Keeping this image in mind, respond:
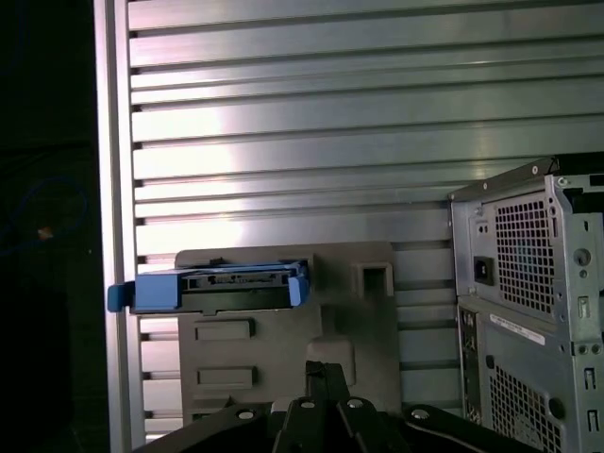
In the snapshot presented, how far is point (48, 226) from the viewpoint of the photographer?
1.232 metres

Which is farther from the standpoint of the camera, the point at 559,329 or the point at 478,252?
the point at 478,252

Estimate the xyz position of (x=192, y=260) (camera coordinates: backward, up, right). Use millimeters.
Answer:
(-374, -30, -110)

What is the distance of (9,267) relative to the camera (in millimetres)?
1231

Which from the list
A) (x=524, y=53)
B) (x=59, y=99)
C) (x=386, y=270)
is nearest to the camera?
(x=386, y=270)

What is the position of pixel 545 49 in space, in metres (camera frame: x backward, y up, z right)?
(-0.373, 0.184, 0.245)

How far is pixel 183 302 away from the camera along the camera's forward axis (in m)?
0.225

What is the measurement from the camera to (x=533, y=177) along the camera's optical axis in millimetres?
222

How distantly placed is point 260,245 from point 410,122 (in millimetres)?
197

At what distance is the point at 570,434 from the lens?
202 mm

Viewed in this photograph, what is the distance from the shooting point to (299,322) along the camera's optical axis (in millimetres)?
368

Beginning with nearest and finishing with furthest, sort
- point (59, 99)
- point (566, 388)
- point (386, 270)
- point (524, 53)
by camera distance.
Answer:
point (566, 388) → point (386, 270) → point (524, 53) → point (59, 99)

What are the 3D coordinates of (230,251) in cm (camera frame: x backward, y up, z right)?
(-37.7, -2.1, -7.2)

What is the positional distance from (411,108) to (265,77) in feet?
0.502

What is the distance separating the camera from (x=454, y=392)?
0.365 metres

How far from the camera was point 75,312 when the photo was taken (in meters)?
1.216

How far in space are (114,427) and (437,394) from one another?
0.329m

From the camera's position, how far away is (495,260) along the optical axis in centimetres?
30.6

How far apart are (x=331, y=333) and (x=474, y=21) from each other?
34.7cm

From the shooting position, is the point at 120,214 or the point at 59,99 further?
the point at 59,99

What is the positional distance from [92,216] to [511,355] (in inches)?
50.74

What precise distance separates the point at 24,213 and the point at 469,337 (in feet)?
4.651

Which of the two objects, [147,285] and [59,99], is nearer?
[147,285]
